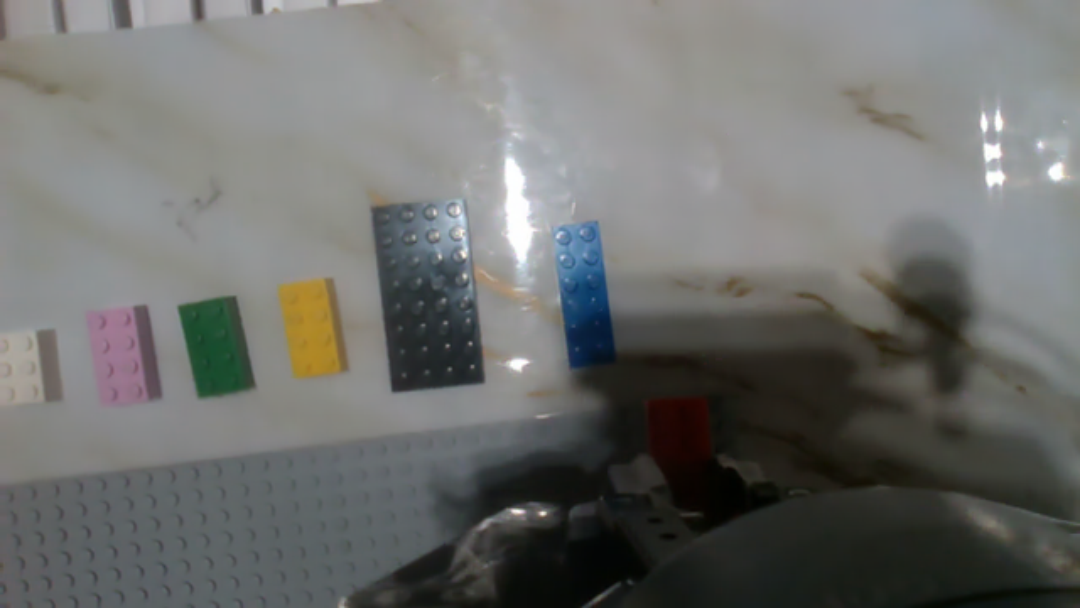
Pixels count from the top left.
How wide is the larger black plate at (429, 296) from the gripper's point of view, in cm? 3.2 cm
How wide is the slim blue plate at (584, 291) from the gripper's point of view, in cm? 1.6 cm
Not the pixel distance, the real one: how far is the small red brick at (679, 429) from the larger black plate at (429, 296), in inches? 3.9 in
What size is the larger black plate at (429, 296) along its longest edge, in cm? 6.3 cm
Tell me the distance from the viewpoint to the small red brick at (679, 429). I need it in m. 0.212 m
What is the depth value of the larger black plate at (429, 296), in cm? 26.1 cm
